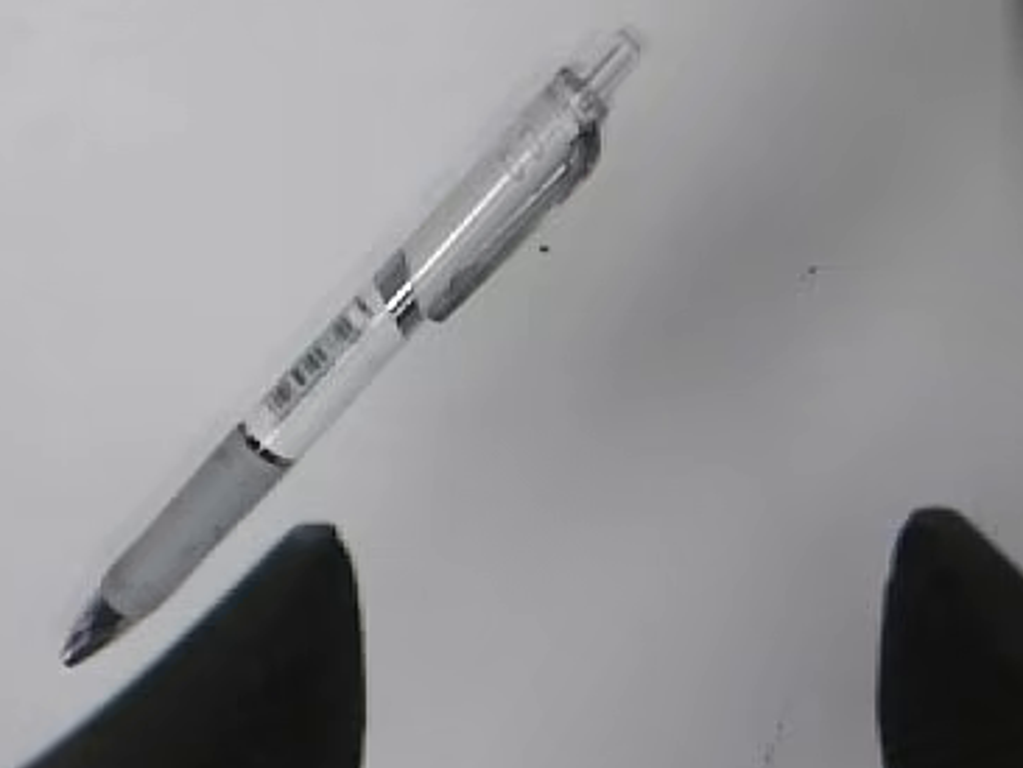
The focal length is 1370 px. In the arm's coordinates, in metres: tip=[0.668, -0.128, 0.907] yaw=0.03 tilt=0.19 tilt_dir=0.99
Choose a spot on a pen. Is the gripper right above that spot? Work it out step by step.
Pen: at (549, 149)
Going straight down, the gripper lands at: (540, 287)
Error right in the picture: about 0.002 m
Error up in the picture: about 0.025 m
Picture right, in the arm's axes = (cos(yaw), sin(yaw)) = (cos(0.03), sin(0.03)) = (1.000, 0.030)
Picture up, in the arm's axes = (-sin(yaw), cos(yaw)) = (-0.030, 1.000)
Move = error right * picture right + error up * picture up = 0.002 * (1.000, 0.030) + 0.025 * (-0.030, 1.000) = (0.001, 0.025) m
Target = tip + move = (0.668, -0.128) + (0.001, 0.025) = (0.669, -0.103) m
Length of the move = sqrt(0.001^2 + 0.025^2) = 0.025 m
Lined up (within 0.02 m)? 0.025 >= 0.02, so no
